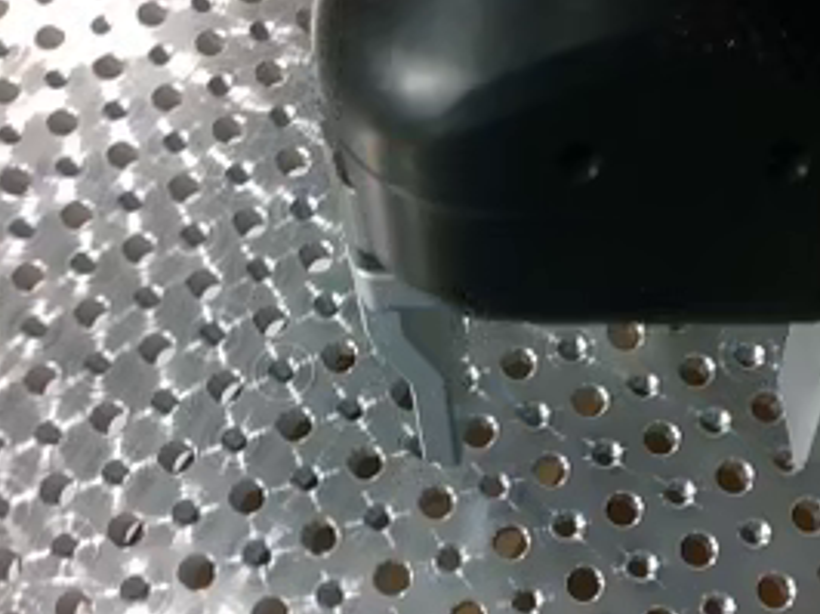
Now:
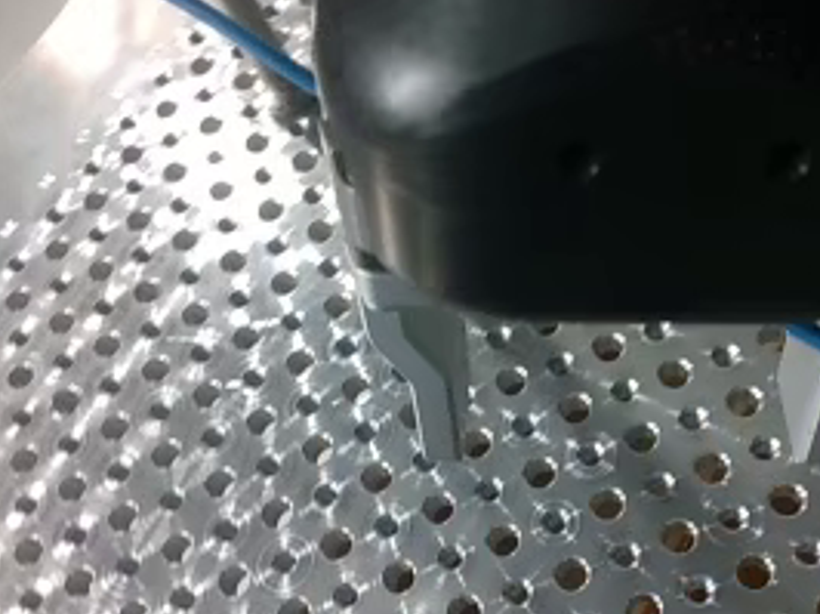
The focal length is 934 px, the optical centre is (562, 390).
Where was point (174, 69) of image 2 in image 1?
out of view
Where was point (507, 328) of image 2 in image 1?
hidden
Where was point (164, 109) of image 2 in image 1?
out of view
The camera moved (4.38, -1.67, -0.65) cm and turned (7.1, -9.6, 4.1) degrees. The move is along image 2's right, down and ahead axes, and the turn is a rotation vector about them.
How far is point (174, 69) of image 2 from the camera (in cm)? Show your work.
Same point in image 1: out of view, so can't triangulate
Depth by eye ≈ 32.9 cm
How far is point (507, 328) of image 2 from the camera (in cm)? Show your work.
Same point in image 1: hidden, so can't triangulate
Depth by eye ≈ 26.5 cm
